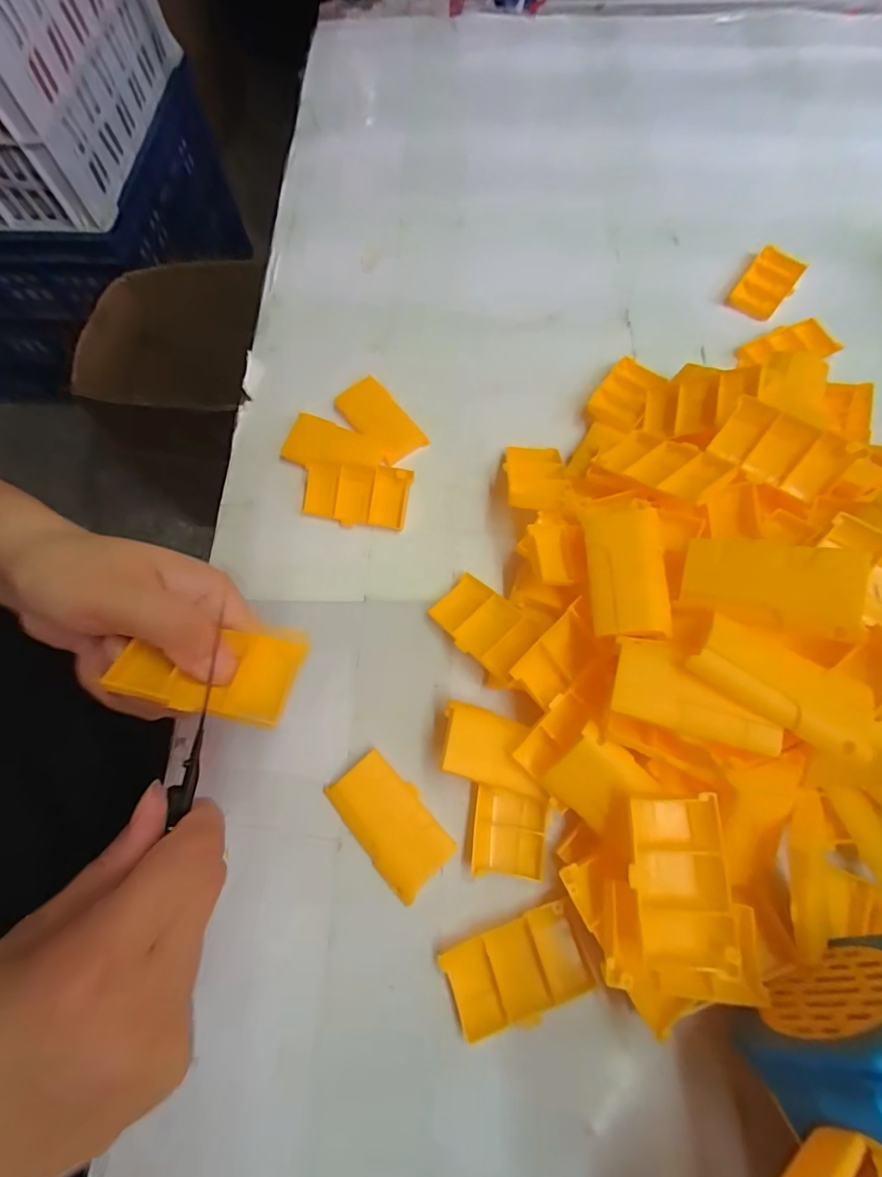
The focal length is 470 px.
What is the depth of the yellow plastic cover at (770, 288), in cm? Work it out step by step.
Edges: (786, 253), (744, 315)
True size ≈ 5.7 cm
Size in pixels = √((786 - 744)² + (315 - 253)²) = 75 px
Depth = focal length · true size / size in pixels = 470 · 5.7 / 75 = 35.7 cm
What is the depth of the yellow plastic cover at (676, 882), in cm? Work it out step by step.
Edges: (677, 798), (692, 968)
True size ≈ 6.8 cm
Size in pixels = √((692 - 677)² + (968 - 798)²) = 171 px
Depth = focal length · true size / size in pixels = 470 · 6.8 / 171 = 18.7 cm
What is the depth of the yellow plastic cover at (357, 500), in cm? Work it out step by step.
Edges: (304, 490), (408, 500)
True size ≈ 6.6 cm
Size in pixels = √((408 - 304)² + (500 - 490)²) = 104 px
Depth = focal length · true size / size in pixels = 470 · 6.6 / 104 = 29.8 cm
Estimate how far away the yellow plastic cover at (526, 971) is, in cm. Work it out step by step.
Edges: (452, 1000), (580, 945)
True size ≈ 6.3 cm
Size in pixels = √((580 - 452)² + (1000 - 945)²) = 139 px
Depth = focal length · true size / size in pixels = 470 · 6.3 / 139 = 21.3 cm
